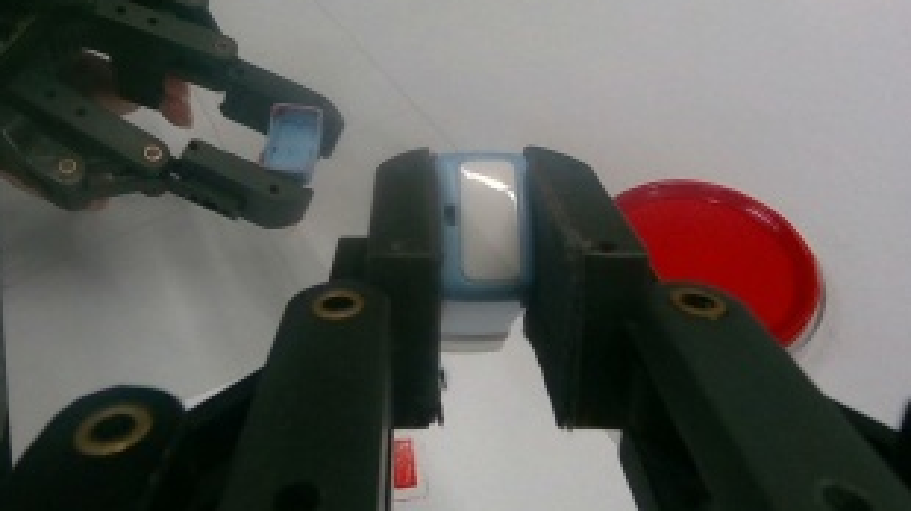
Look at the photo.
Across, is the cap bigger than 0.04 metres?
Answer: no
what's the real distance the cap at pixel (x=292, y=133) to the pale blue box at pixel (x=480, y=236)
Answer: roughly 0.124 metres
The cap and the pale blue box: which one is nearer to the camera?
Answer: the pale blue box
